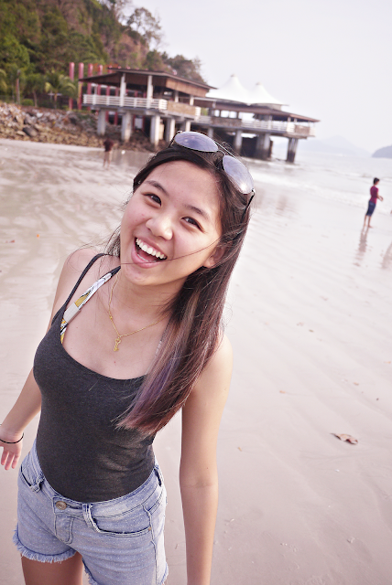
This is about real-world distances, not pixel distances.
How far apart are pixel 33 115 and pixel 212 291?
32.5 metres

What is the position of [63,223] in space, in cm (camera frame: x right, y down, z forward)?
(-245, -128, 756)

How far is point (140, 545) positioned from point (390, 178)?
171 feet

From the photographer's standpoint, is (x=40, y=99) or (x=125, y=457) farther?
(x=40, y=99)

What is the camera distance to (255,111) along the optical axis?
1768 inches

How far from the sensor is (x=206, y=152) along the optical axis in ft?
4.49

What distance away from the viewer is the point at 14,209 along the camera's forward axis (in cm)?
791

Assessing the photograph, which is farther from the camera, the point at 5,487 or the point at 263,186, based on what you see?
the point at 263,186

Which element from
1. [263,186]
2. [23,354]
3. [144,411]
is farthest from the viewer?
[263,186]

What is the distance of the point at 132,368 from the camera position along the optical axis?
134 centimetres

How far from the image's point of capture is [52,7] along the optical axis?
45688mm

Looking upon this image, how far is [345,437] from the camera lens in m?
3.23

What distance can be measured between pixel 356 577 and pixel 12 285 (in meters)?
4.41

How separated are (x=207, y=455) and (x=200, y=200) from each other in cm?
84

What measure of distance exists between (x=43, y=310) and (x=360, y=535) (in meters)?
3.57

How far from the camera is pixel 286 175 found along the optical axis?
1171 inches

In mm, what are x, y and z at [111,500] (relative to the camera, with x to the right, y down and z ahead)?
(-281, 690, 1350)

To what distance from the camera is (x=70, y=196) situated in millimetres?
9820

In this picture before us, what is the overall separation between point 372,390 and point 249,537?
6.88 ft

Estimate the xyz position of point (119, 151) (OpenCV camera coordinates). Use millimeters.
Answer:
(-5305, -9815, 28266)

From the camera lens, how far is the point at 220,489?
8.73 feet

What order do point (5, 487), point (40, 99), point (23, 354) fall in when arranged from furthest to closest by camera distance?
point (40, 99) > point (23, 354) > point (5, 487)

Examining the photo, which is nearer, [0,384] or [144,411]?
[144,411]
